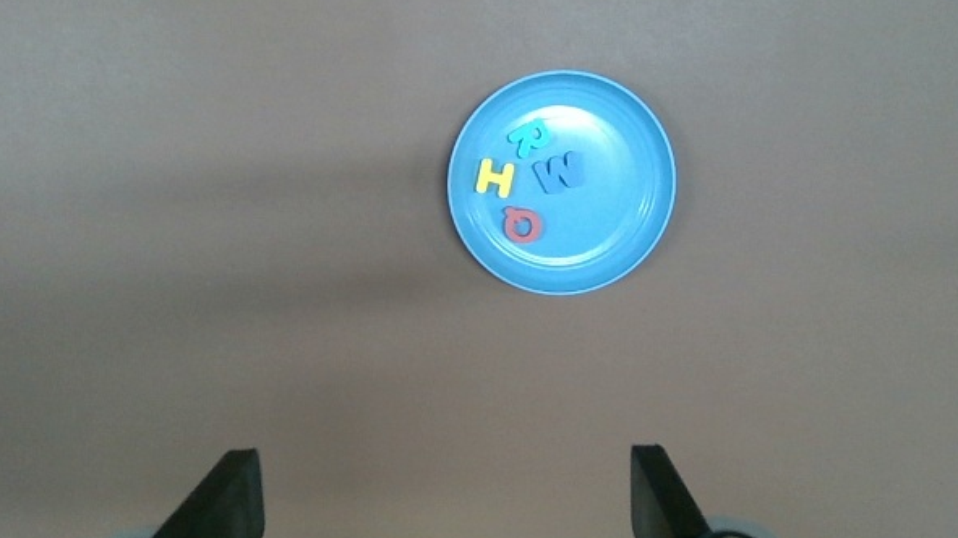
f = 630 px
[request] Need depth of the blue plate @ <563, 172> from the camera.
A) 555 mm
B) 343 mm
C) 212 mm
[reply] A
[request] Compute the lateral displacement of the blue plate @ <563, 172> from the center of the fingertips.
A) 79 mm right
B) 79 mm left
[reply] A
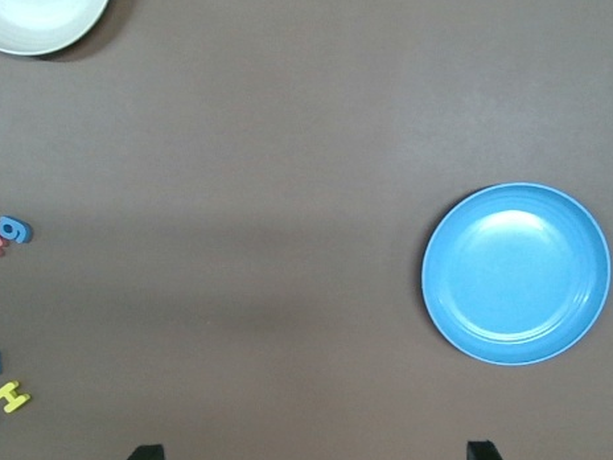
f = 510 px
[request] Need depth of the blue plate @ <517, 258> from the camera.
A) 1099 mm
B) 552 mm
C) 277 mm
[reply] B
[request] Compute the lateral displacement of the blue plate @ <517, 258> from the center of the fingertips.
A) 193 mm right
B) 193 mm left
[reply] A
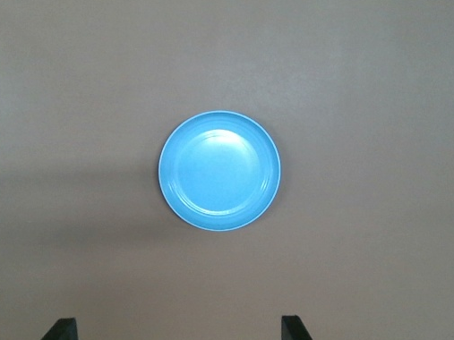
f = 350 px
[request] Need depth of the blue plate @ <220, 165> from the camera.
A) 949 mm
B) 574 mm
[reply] B
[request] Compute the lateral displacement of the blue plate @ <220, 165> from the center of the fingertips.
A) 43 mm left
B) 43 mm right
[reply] B
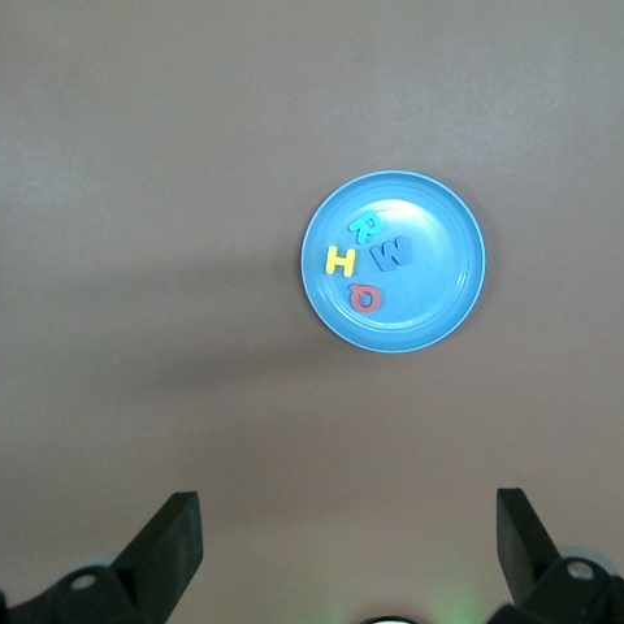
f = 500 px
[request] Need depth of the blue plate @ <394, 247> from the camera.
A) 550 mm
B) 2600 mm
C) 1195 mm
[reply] A
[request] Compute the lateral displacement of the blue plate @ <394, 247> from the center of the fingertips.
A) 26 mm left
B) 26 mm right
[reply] B
